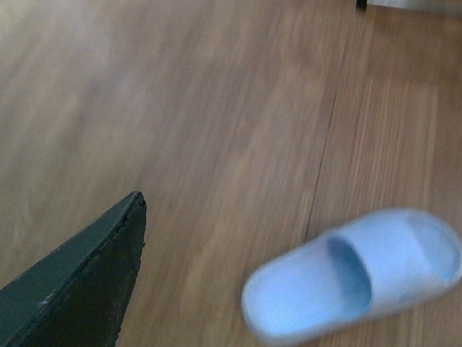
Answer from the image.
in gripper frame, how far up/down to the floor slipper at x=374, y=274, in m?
down by 0.272 m
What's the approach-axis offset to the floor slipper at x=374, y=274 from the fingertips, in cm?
20.0 cm
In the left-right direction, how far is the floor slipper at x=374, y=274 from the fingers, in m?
right by 0.077 m
